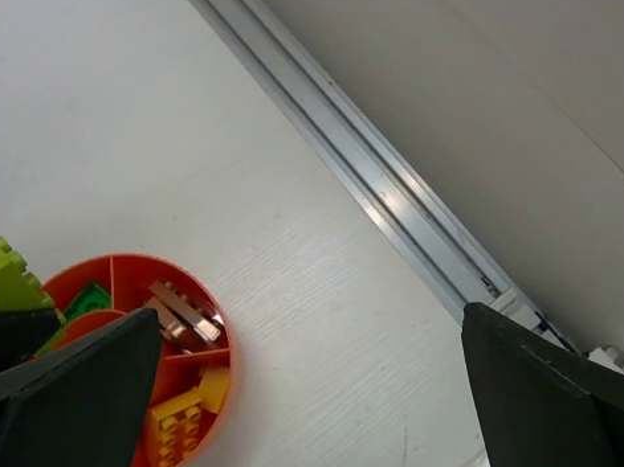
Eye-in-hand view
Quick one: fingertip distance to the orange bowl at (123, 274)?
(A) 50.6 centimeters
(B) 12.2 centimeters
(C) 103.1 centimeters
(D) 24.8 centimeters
D
